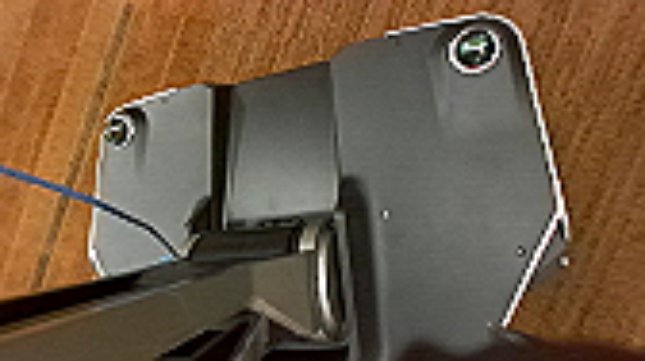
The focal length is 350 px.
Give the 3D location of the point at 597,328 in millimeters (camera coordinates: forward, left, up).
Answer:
(547, -435, -234)

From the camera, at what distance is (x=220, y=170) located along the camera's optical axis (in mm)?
522

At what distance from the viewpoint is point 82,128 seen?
97.4 centimetres

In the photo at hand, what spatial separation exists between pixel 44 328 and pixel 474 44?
451mm

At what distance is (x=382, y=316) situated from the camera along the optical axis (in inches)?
15.45

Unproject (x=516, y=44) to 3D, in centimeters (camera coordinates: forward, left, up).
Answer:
(40.3, -22.6, 15.9)

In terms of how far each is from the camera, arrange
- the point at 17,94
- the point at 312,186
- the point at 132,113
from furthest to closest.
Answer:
the point at 17,94
the point at 132,113
the point at 312,186

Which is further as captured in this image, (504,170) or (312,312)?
(504,170)

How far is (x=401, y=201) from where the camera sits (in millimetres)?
411

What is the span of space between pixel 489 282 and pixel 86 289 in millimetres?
364

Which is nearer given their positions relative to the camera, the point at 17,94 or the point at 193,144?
the point at 193,144

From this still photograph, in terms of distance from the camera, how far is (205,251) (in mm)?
365

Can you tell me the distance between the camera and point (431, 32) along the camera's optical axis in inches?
17.12

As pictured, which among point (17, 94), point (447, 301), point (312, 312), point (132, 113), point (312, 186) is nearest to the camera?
point (312, 312)

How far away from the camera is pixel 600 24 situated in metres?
0.568

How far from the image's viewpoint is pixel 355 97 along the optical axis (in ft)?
1.482

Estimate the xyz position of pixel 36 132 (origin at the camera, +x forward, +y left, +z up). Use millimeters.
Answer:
(1024, 845, 143)

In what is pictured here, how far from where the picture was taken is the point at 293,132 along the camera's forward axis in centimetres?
51.5

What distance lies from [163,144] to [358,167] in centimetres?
31.5

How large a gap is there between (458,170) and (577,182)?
1.092 ft

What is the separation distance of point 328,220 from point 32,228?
1.067 metres

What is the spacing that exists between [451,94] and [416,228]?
0.546 ft

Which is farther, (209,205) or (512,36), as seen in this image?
(209,205)
